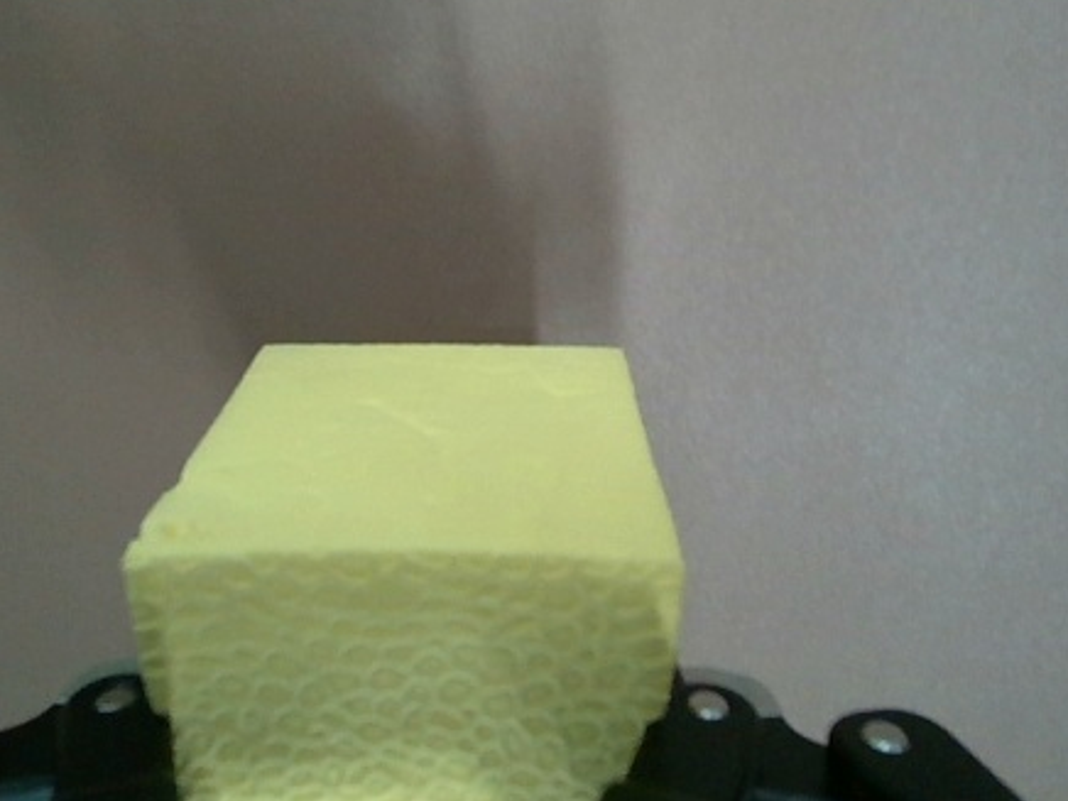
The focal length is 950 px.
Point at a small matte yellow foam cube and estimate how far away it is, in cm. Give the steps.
Location: (405, 571)
Edges: (133, 605), (677, 605)
Span in the image = 677 - 133 = 544 px
Real span ~ 5.8 cm
Depth = focal length * real span / span in the image = 950 * 5.8 / 544 = 10.1 cm
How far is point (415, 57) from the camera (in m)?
0.204
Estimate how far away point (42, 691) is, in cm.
25.7
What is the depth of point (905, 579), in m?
0.216
